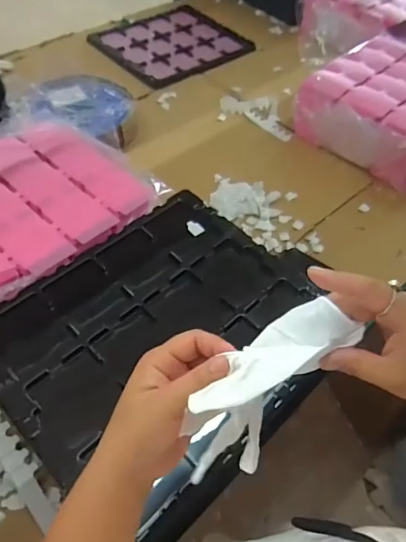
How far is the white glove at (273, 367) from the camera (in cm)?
31.4
